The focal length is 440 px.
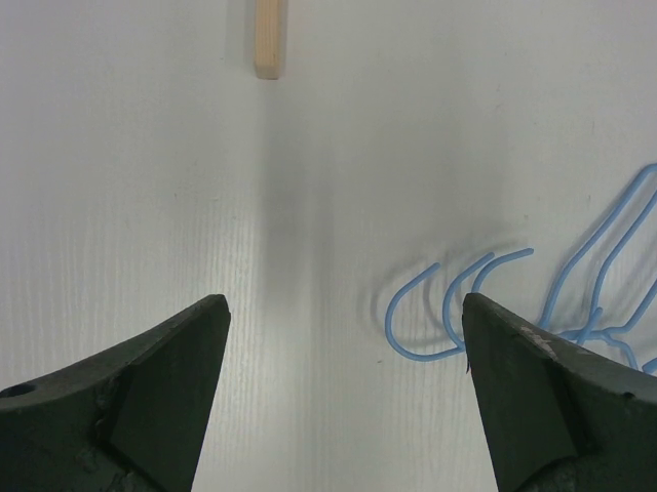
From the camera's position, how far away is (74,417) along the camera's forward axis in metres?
0.067

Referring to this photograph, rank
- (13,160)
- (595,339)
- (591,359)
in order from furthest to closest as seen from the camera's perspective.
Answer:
(595,339)
(13,160)
(591,359)

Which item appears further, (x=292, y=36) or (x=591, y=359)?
(x=292, y=36)

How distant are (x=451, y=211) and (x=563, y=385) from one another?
200mm

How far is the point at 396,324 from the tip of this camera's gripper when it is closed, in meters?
0.131

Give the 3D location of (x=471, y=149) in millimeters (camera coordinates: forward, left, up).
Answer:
(269, -88, 60)

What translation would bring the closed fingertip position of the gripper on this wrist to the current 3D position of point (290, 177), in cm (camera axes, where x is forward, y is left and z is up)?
(11.5, 2.8, 5.9)

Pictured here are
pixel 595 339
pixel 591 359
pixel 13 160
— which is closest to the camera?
pixel 591 359

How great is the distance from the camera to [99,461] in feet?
0.240

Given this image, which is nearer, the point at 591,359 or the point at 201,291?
the point at 591,359

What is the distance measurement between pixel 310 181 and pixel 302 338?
94 millimetres

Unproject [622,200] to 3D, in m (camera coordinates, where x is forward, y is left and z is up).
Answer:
(0.274, -0.189, 0.029)

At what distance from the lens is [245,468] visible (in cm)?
27.2

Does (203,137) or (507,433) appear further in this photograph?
(203,137)

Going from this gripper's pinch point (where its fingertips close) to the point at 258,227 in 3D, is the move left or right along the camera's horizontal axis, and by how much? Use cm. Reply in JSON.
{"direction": "left", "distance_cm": 4.7}

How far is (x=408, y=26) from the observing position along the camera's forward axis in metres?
0.264

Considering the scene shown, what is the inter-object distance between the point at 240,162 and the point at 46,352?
0.515ft

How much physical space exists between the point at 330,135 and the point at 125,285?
0.148 meters

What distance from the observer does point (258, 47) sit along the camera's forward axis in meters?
0.249

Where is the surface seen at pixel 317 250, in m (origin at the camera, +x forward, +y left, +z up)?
(0.267, 0.006, -0.003)

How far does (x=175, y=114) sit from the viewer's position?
0.260 meters

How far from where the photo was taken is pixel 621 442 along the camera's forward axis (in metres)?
0.061

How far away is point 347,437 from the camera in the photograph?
0.274m

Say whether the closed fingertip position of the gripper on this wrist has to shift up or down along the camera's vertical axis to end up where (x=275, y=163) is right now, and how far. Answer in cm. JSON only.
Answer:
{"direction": "up", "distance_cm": 6.8}

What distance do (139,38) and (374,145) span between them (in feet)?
0.484

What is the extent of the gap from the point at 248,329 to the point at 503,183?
180mm

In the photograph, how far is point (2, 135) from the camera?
25.6cm
